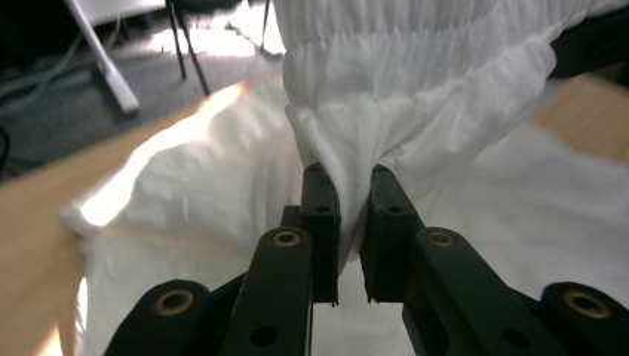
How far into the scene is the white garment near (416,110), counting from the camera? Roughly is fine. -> 111 mm.
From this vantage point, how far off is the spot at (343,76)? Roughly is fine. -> 94 mm.
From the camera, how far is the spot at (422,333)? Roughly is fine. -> 67 mm.
